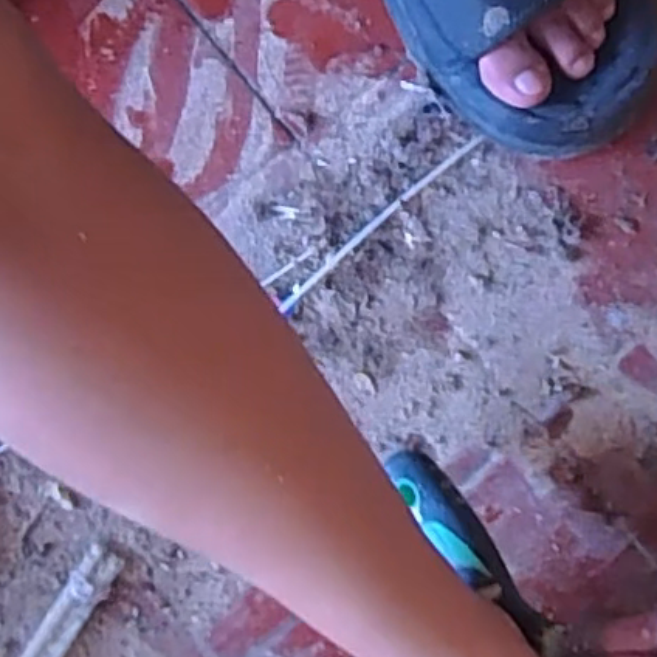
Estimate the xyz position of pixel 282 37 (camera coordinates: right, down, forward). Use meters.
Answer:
(-0.025, -0.164, 0.498)

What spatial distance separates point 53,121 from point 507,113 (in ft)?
0.922

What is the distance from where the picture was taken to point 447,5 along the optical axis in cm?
45.0

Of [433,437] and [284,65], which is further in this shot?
[284,65]

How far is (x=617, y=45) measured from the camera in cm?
45.9

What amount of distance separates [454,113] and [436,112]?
0.034 ft

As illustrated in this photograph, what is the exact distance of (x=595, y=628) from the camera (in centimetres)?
42.0

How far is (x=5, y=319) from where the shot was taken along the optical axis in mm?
222

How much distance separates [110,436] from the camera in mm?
240

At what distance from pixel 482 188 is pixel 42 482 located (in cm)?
27.9

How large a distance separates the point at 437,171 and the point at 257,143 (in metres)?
0.100

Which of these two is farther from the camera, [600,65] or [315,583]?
[600,65]

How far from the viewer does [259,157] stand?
1.585 feet

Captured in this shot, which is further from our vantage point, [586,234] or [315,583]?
[586,234]

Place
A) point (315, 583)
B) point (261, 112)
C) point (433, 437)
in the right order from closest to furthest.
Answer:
1. point (315, 583)
2. point (433, 437)
3. point (261, 112)

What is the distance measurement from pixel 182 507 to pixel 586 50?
13.07 inches

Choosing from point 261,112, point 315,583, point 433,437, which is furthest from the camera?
point 261,112

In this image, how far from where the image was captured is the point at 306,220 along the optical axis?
1.552ft

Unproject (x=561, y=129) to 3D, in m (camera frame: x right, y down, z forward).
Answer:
(0.122, -0.103, 0.453)

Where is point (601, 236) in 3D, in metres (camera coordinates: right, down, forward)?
(0.148, -0.049, 0.467)

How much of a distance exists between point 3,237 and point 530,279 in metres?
0.307

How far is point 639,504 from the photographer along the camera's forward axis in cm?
43.4

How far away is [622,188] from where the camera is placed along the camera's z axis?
47.2 centimetres
